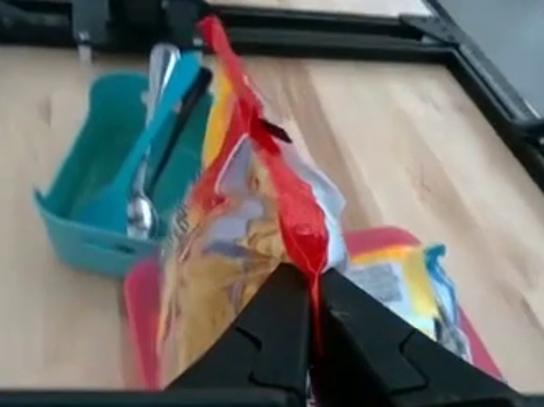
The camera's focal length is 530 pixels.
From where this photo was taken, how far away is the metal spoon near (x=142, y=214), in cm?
about 36.4 cm
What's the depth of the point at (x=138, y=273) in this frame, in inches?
about 11.2 in
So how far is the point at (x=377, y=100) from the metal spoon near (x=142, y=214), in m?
about 0.309 m
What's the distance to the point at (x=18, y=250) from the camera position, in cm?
about 35.0 cm
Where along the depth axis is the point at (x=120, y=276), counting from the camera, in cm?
about 34.6 cm
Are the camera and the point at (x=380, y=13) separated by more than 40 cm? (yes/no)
yes
